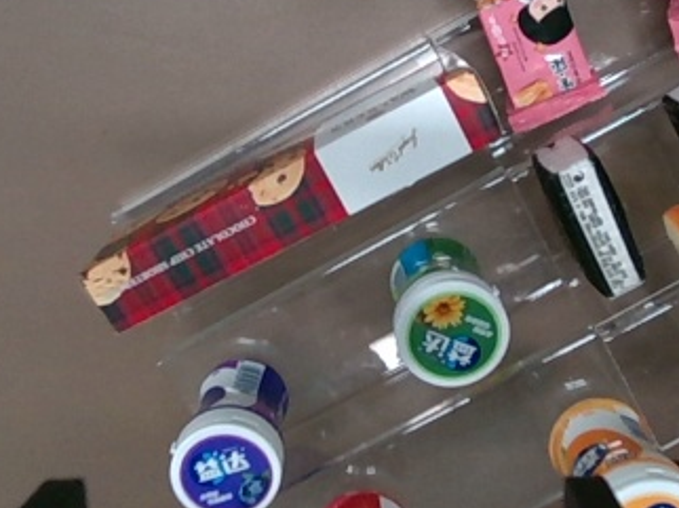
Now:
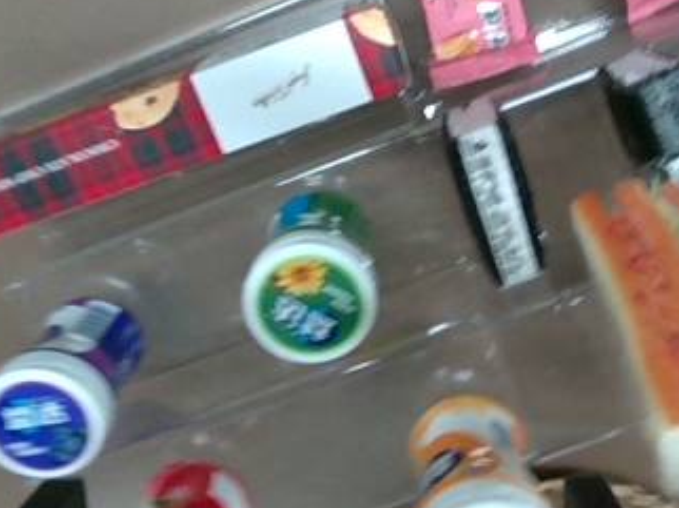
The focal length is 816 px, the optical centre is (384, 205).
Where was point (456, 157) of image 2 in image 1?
[557, 190]
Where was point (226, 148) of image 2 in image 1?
[351, 210]
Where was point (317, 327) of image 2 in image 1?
[462, 354]
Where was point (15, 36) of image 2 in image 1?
[130, 138]
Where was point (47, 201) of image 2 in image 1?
[198, 278]
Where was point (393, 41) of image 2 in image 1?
[484, 98]
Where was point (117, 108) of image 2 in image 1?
[252, 188]
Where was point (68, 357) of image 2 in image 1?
[241, 411]
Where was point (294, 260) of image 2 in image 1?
[436, 297]
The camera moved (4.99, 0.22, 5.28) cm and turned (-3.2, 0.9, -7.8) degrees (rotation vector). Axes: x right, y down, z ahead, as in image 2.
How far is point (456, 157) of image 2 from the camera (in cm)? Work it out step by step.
Match in image 1: (557, 190)
Lens distortion: small
Corrected for the turn = (557, 190) rotated by (3.2, -0.9, 7.8) degrees = (548, 167)
Disparity in x = 548 - 456 = 92 px
Pixels from centre = 548 - 384 = 164 px
Depth = (focal length × move right - pixels from centre × move ahead) / disparity = (816 × 4.99 - 164 × 5.28) / 92 = (4071.84 - 865.92) / 92 = 3205.92 / 92 = 34.8 cm
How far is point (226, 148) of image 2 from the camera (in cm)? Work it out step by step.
Match in image 1: (351, 210)
Lens distortion: small
Corrected for the turn = (351, 210) rotated by (3.2, -0.9, 7.8) degrees = (341, 159)
Disparity in x = 341 - 226 = 115 px
Pixels from centre = 341 - 384 = -43 px
Depth = (focal length × move right - pixels from centre × move ahead) / disparity = (816 × 4.99 - (-43) × 5.28) / 115 = (4071.84 - (-227.04)) / 115 = 4298.88 / 115 = 37.4 cm
